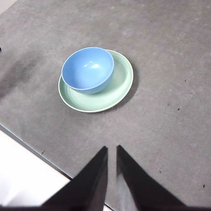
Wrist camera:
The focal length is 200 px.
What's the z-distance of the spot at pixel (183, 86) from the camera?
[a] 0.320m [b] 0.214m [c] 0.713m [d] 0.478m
d
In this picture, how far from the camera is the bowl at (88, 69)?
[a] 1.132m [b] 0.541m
b
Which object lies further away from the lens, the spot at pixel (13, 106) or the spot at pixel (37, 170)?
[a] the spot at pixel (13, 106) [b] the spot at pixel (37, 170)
a
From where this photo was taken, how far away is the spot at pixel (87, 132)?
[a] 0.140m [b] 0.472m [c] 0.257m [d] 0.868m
b
